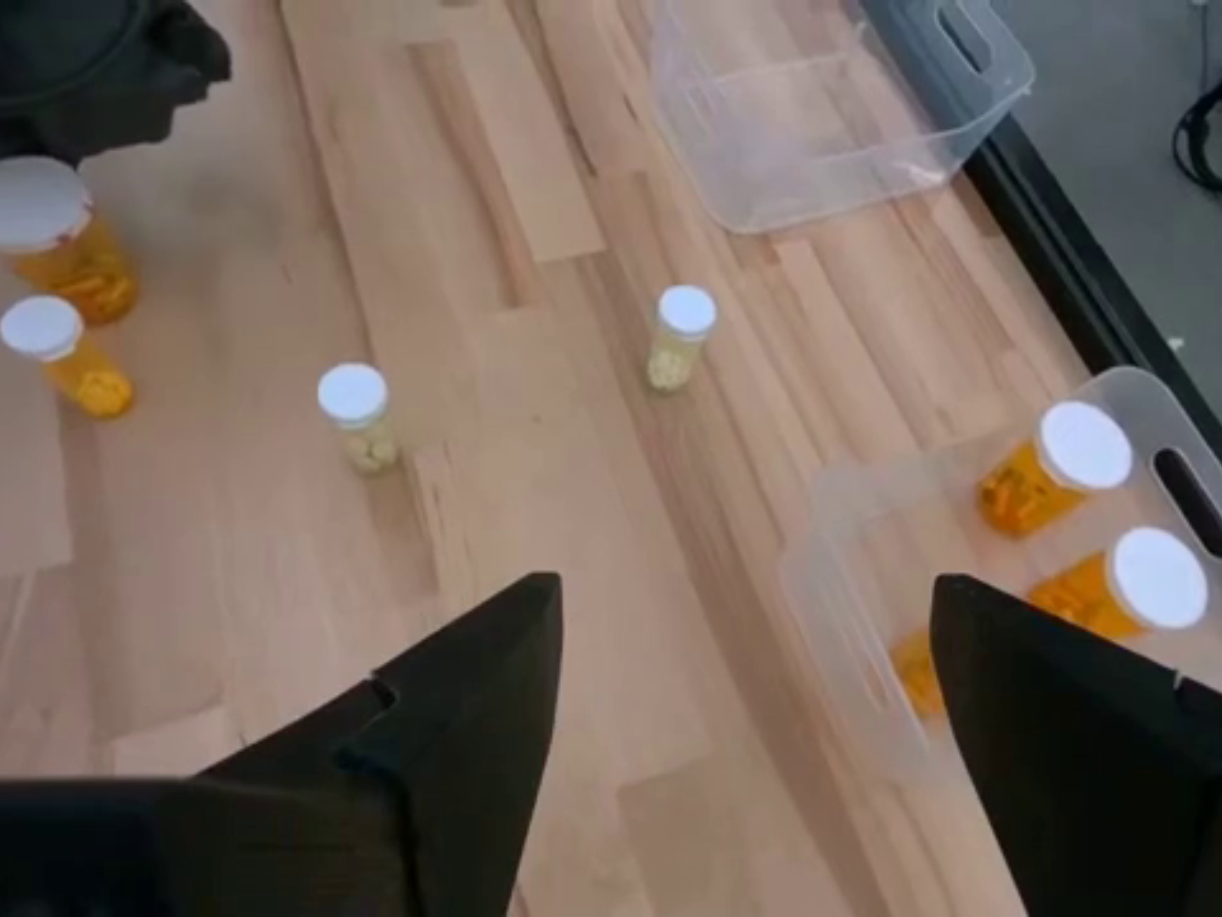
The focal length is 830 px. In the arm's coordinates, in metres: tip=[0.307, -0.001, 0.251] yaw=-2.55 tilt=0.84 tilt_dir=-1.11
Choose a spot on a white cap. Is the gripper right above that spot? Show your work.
White cap: at (1157, 574)
Going straight down, the gripper lands at: (611, 798)
Error right in the picture: about 0.227 m
Error up in the picture: about 0.087 m
Picture right, in the arm's axes = (cos(yaw), sin(yaw)) = (cos(-2.55), sin(-2.55)) = (-0.830, -0.558)
Picture up, in the arm's axes = (-sin(yaw), cos(yaw)) = (0.558, -0.830)
Move = error right * picture right + error up * picture up = 0.227 * (-0.830, -0.558) + 0.087 * (0.558, -0.830) = (-0.140, -0.199) m
Goal = tip + move = (0.307, -0.001) + (-0.140, -0.199) = (0.167, -0.200) m
Distance to move = sqrt((-0.140)^2 + (-0.199)^2) = 0.243 m
Lined up (within 0.02 m)? 0.243 >= 0.02, so no
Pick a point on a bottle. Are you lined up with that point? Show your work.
Bottle: at (42, 327)
Going straight down, the gripper lands at: (611, 798)
Error right in the picture: about -0.236 m
Error up in the picture: about 0.160 m
Picture right, in the arm's axes = (cos(yaw), sin(yaw)) = (cos(-2.55), sin(-2.55)) = (-0.830, -0.558)
Picture up, in the arm's axes = (-sin(yaw), cos(yaw)) = (0.558, -0.830)
Move = error right * picture right + error up * picture up = -0.236 * (-0.830, -0.558) + 0.160 * (0.558, -0.830) = (0.285, -0.001) m
Goal = tip + move = (0.307, -0.001) + (0.285, -0.001) = (0.592, -0.002) m
Distance to move = sqrt(0.285^2 + (-0.001)^2) = 0.285 m
Lined up (within 0.02 m)? 0.285 >= 0.02, so no
